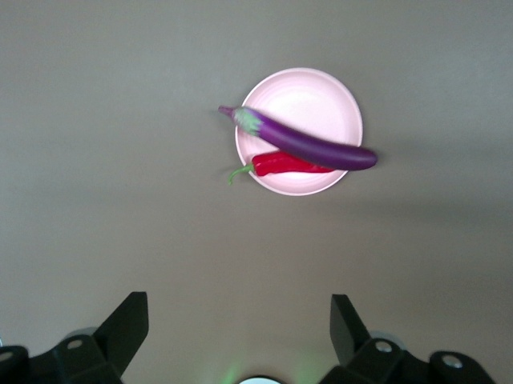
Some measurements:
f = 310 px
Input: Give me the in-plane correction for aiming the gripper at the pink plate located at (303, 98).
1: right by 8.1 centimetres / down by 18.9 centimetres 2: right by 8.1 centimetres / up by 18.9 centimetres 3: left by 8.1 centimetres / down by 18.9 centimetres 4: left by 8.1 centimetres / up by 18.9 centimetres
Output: 2
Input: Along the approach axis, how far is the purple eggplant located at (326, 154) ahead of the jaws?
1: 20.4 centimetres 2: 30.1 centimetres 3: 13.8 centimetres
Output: 2
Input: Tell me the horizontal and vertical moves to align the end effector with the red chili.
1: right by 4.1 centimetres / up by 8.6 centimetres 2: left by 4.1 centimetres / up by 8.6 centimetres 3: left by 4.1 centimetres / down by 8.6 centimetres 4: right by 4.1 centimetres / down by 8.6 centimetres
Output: 1
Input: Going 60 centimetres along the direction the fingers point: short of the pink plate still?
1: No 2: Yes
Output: 1
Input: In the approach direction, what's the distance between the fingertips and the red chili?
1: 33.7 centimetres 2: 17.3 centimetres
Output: 1
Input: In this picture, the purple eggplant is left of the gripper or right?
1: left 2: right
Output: 2
